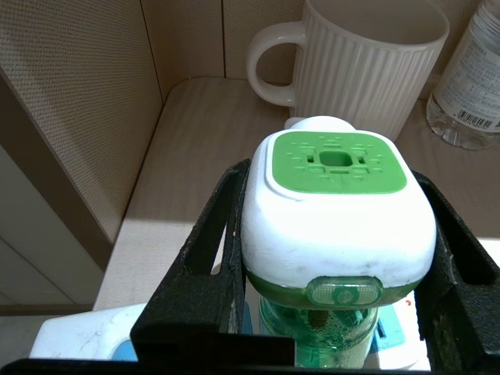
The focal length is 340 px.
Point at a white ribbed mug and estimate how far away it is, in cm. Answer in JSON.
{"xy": [361, 66], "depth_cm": 20.5}
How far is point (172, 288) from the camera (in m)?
0.07
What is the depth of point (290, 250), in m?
0.07
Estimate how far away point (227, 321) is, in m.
0.07
